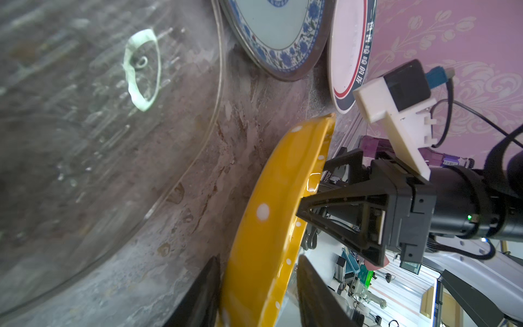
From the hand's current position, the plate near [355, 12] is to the right.
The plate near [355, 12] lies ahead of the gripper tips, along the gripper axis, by 25.2 cm.
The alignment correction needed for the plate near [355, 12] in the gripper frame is 13.3 cm to the right and 14.5 cm up.
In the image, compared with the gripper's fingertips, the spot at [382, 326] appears lower.
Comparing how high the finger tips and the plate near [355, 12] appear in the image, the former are lower.
